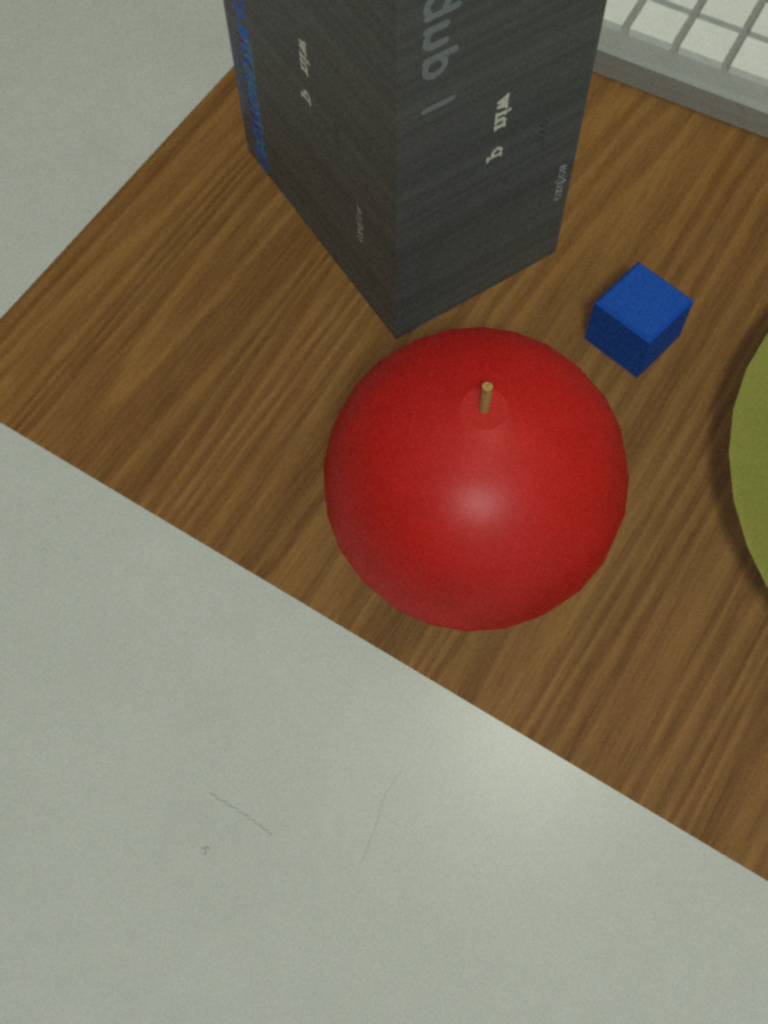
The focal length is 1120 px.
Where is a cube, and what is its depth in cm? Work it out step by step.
Pixel: (637, 319)
Edges: (608, 356), (665, 281)
Size in the image = √((665 − 608)² + (356 − 281)²) = 94 px
True size ≈ 2.9 cm
Depth = focal length × true size ÷ size in the image = 1120 × 2.9 ÷ 94 = 34.6 cm
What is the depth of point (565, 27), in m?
0.28
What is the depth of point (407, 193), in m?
0.30
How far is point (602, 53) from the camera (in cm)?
40.0
